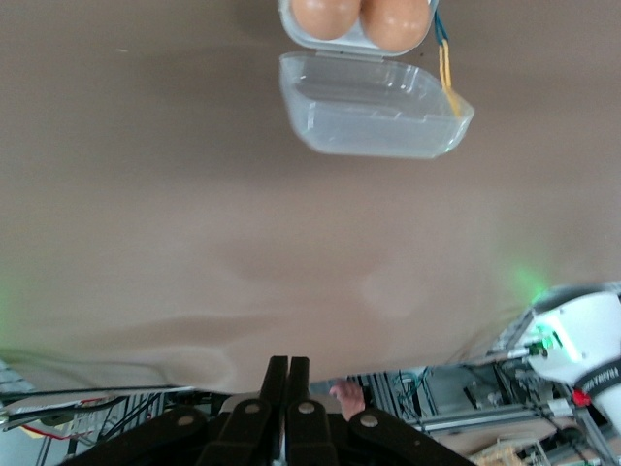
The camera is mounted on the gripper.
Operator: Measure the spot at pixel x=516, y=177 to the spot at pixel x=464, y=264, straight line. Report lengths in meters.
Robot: Estimated: 0.156m.
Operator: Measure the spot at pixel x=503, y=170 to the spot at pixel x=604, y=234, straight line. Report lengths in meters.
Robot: Estimated: 0.260m.
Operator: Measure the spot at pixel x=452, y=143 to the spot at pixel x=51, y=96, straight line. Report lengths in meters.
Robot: Estimated: 0.296m.
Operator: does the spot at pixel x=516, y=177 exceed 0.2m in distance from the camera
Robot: Yes
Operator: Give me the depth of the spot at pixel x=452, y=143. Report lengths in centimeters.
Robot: Maybe 26.1cm.
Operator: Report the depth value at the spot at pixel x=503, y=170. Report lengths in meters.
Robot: Depth: 0.416m.
